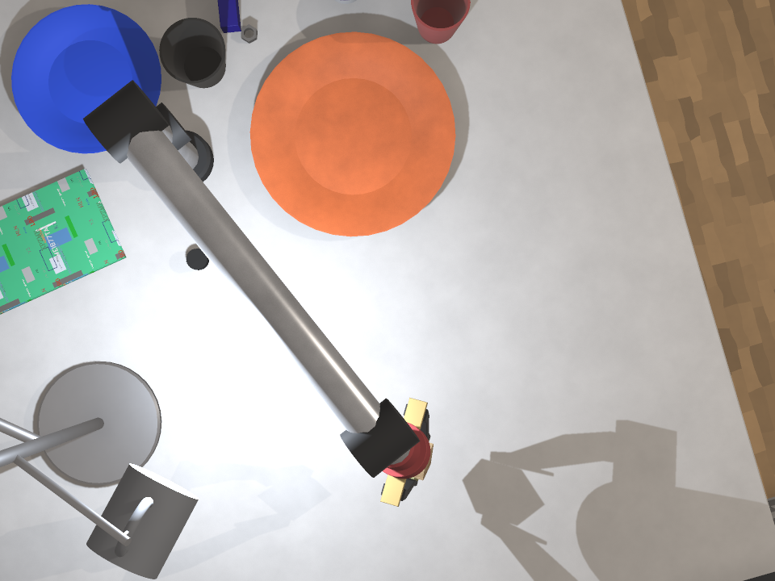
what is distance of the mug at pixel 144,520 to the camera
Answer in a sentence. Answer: I'd say 1.10 m.
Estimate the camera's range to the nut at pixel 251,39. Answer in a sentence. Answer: The nut at pixel 251,39 sits about 1.45 m away.
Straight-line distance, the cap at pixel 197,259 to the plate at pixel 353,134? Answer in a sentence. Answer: The distance is about 0.25 m.
